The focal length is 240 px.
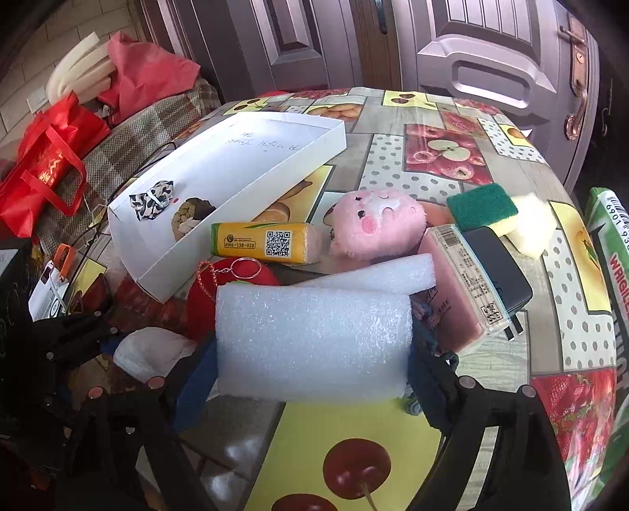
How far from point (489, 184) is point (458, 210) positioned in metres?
0.04

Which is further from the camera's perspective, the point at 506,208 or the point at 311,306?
the point at 506,208

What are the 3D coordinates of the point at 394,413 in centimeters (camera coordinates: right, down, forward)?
(4.9, 8.8, 12.0)

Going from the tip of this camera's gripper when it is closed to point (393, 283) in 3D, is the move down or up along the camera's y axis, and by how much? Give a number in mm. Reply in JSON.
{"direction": "up", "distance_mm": 27}

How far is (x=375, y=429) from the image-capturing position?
4.57 inches

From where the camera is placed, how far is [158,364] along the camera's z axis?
0.12 metres

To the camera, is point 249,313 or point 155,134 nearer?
point 249,313

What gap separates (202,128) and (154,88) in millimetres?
250

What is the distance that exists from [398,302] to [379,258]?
0.08 meters

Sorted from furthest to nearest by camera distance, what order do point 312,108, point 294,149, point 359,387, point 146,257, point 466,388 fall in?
point 312,108 → point 294,149 → point 146,257 → point 359,387 → point 466,388

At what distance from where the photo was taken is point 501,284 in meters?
0.12

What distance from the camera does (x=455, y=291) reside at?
113 mm

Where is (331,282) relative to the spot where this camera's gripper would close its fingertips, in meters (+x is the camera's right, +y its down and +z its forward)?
(0.009, -0.028, -0.006)

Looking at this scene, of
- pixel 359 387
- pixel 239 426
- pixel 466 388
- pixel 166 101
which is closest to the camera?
pixel 466 388

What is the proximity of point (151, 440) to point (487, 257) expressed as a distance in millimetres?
191

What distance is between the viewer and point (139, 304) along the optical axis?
8.02 inches

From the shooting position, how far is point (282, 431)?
0.403 ft

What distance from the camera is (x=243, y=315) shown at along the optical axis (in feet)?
0.33

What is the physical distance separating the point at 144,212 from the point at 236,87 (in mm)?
784

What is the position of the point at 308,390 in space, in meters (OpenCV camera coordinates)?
(-0.001, 0.053, 0.095)

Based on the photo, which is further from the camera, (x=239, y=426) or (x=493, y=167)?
(x=493, y=167)

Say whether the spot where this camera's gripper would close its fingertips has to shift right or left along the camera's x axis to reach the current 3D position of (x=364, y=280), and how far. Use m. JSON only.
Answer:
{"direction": "right", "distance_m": 0.027}

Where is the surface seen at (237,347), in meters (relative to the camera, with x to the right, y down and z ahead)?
(-0.032, 0.035, 0.098)

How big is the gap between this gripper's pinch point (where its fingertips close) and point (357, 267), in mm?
77

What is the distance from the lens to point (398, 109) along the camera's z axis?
389 mm

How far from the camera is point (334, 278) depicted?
0.12m

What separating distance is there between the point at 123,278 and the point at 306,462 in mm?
279
